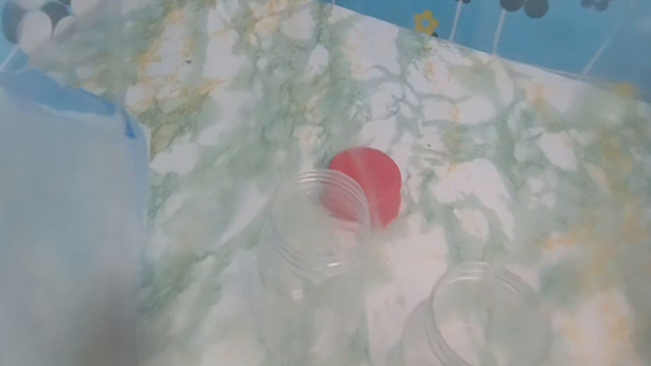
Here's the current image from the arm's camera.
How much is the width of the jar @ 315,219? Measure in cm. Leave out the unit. 8.2
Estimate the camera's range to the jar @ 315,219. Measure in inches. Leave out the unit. 18.5
